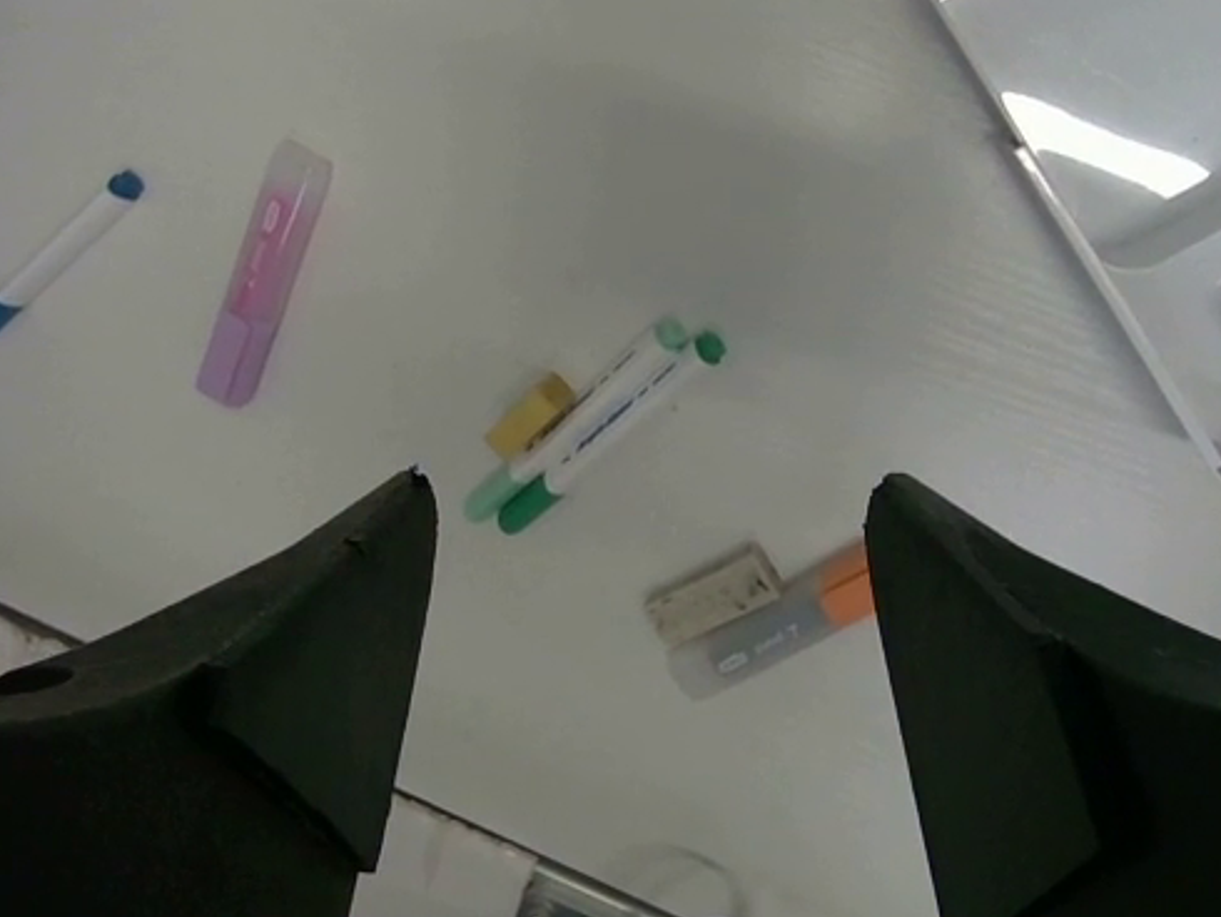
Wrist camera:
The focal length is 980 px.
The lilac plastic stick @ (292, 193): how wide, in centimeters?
The real width of the lilac plastic stick @ (292, 193) is roughly 2.5cm.

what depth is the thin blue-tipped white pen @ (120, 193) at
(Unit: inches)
From the lens, the thin blue-tipped white pen @ (120, 193) is about 16.0in away.

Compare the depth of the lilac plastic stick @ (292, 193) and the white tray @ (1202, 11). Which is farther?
Of the lilac plastic stick @ (292, 193) and the white tray @ (1202, 11), the one sitting further away is the lilac plastic stick.

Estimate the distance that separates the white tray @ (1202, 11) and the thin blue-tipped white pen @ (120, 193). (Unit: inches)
Taking depth into account, the white tray @ (1202, 11) and the thin blue-tipped white pen @ (120, 193) are 16.1in apart.

